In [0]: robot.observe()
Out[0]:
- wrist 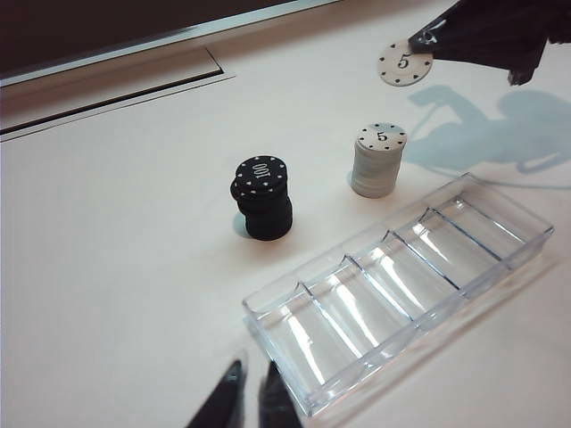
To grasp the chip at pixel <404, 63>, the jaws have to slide right.
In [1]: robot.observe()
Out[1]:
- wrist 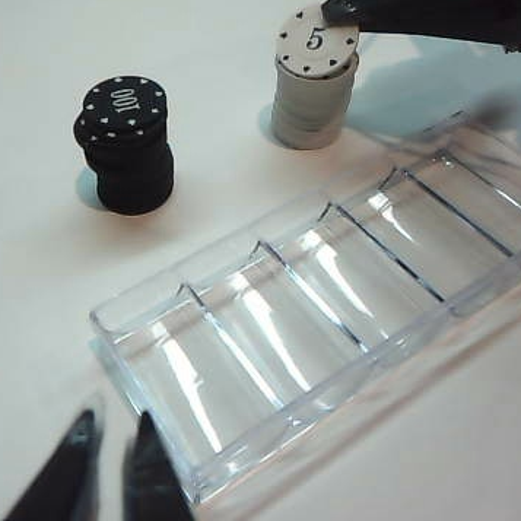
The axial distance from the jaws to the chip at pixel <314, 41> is 24.4 centimetres.
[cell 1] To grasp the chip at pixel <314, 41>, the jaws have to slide right.
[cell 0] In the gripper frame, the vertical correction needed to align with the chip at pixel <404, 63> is 3.4 centimetres up.
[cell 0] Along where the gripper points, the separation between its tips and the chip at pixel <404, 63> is 23.6 centimetres.
